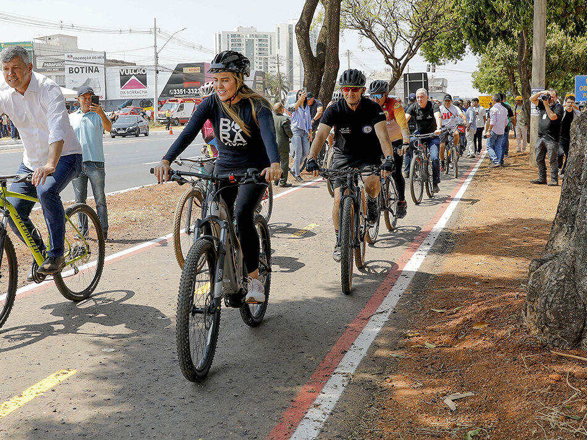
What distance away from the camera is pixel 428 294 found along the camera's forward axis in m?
6.17

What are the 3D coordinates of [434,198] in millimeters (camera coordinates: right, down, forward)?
(2685, -407, 12893)

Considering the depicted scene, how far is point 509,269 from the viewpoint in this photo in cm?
708

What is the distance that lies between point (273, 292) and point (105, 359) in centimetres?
208

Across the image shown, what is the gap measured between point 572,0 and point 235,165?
1658 centimetres

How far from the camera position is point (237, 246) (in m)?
4.64

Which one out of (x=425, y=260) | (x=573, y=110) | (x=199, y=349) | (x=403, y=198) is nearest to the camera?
(x=199, y=349)

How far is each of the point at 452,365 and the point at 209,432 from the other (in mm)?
1727

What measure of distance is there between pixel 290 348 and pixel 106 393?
1377 millimetres

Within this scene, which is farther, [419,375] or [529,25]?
[529,25]

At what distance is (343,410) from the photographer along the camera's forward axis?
12.5 feet

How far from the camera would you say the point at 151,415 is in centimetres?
373

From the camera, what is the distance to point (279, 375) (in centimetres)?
433

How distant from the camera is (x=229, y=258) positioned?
440cm

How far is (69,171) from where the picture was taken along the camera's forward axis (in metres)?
5.41

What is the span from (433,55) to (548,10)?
15846mm

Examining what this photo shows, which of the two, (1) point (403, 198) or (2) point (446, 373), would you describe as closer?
(2) point (446, 373)

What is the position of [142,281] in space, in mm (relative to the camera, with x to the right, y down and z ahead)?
(-1517, 619, 6678)

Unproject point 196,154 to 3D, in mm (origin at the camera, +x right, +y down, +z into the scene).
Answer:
(-3865, -2614, 26693)

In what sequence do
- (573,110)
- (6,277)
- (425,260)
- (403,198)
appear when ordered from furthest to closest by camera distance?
(573,110)
(403,198)
(425,260)
(6,277)

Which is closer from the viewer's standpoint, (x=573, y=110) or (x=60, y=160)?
(x=60, y=160)

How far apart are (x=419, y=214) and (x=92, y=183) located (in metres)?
5.16

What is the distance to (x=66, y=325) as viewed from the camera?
17.4ft
